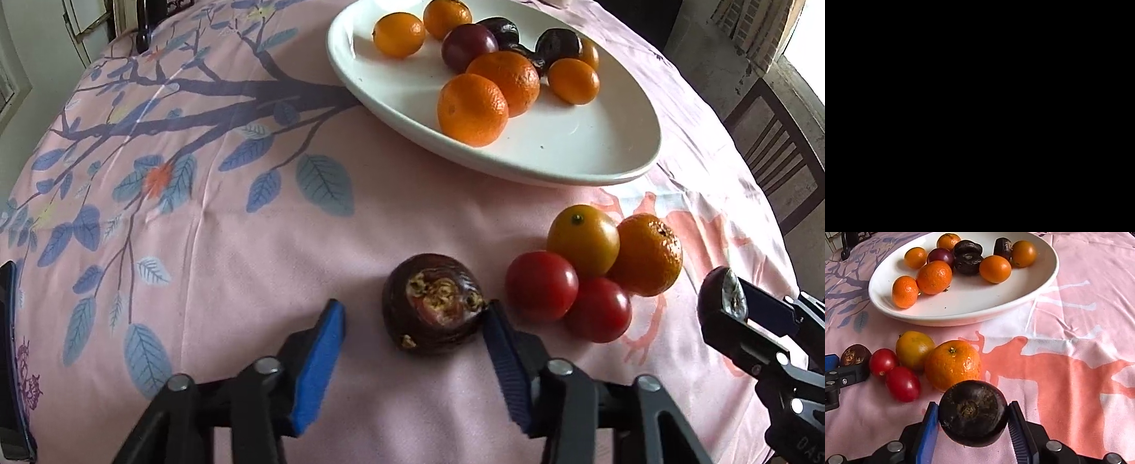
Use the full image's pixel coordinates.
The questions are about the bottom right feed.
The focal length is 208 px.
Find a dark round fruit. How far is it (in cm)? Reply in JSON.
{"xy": [973, 418], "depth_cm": 11.1}
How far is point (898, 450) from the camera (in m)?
0.073
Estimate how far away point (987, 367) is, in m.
0.186
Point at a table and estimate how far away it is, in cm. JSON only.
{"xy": [1096, 324], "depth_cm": 19.4}
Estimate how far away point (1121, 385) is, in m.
0.145
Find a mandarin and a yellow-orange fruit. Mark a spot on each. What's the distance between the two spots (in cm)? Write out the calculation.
Mandarin: at (953, 365), depth: about 15.3 cm
Yellow-orange fruit: at (915, 349), depth: about 17.2 cm
Difference in the image plane: about 3.7 cm
Depth difference = 17.2 - 15.3 = 1.9 cm
Total distance = sqrt(difference in the image plane^2 + depth difference^2) = sqrt(3.7^2 + 1.9^2) = 4.2 cm
